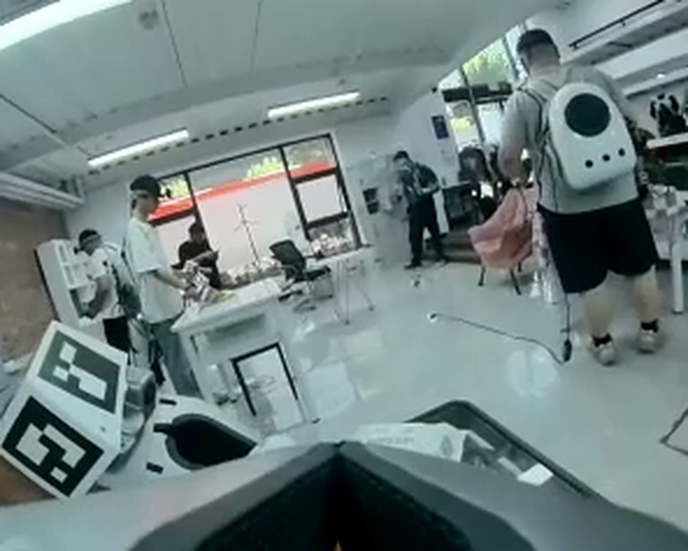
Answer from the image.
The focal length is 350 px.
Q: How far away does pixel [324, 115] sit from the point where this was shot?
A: Around 449.5 cm.
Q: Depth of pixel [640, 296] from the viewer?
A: Its depth is about 145.8 cm.
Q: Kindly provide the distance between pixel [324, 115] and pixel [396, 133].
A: ~103.4 cm
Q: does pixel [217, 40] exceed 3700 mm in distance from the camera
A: No.
